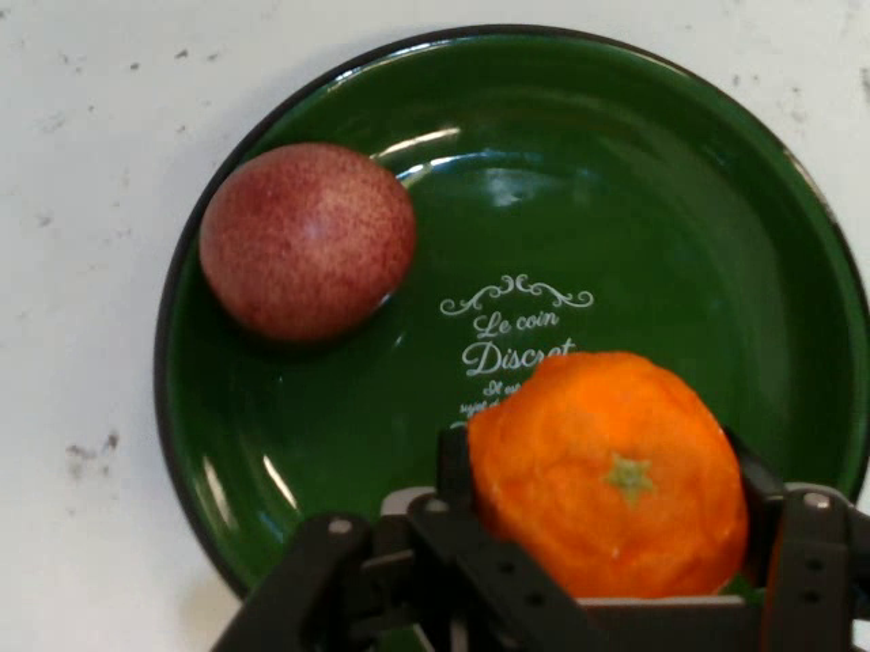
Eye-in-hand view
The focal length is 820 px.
### If the reddish fruit at (309, 241) rolls and bumps the orange at (608, 476), does the orange at (608, 476) get pushed right or left as the camera sees it?
right

### If columns are counted from the image's left edge, is the orange at (608, 476)'s column number minus the reddish fruit at (309, 241)'s positive or negative?
positive

### If the camera faces along -z, as in OpenGL, which would have the larger z coordinate, the orange at (608, 476) or the reddish fruit at (309, 241)?
the orange

